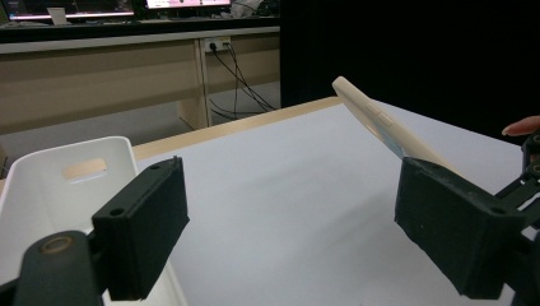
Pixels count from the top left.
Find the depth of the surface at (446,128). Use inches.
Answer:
20.6 in.
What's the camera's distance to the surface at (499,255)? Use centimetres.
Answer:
6.5 cm.
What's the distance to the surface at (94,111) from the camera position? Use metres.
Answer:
1.582 m.
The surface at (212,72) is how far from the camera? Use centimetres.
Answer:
179.7 cm.
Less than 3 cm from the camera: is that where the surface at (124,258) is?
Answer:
No.
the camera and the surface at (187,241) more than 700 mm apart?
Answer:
No.
